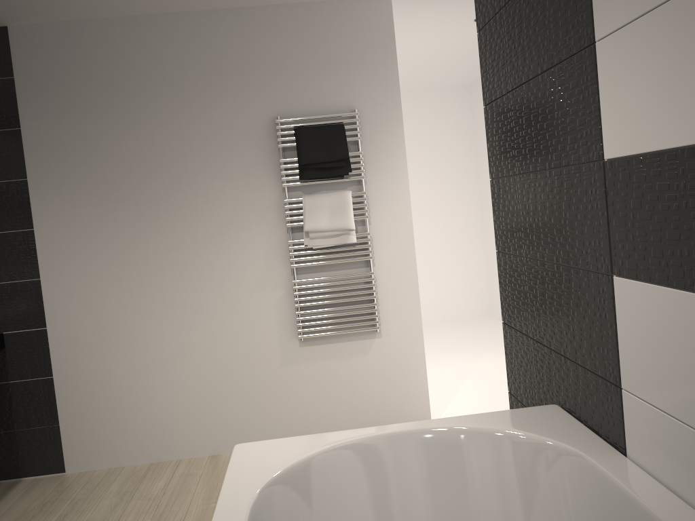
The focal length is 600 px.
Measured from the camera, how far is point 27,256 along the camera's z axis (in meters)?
3.36

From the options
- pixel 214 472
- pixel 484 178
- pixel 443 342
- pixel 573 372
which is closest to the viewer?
pixel 573 372

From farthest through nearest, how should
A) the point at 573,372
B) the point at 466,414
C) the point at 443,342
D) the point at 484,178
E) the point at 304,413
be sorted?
the point at 484,178 → the point at 443,342 → the point at 466,414 → the point at 304,413 → the point at 573,372

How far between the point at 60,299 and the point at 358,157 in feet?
6.09

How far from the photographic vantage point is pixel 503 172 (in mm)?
2175

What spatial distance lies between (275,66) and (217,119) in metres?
0.45

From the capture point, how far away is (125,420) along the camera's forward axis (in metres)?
3.44

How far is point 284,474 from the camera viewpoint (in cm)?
160

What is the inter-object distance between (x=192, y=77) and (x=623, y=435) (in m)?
2.81

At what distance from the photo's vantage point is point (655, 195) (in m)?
1.25

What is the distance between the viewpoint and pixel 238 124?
3406mm

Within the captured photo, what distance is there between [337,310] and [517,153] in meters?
1.72

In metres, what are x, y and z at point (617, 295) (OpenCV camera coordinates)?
(0.65, 0.13, 1.45)

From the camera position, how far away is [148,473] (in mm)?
3329

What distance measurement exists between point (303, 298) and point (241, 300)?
1.17 feet

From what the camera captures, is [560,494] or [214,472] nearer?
[560,494]

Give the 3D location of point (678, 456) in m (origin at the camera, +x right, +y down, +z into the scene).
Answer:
(0.70, 0.45, 1.27)

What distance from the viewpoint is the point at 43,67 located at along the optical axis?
10.9 feet

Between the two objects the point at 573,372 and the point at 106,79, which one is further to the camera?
the point at 106,79

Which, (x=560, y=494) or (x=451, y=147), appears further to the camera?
(x=451, y=147)

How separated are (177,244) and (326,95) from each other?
120cm

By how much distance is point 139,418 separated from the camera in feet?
11.3

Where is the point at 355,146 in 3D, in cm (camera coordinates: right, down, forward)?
(5, -54, 346)
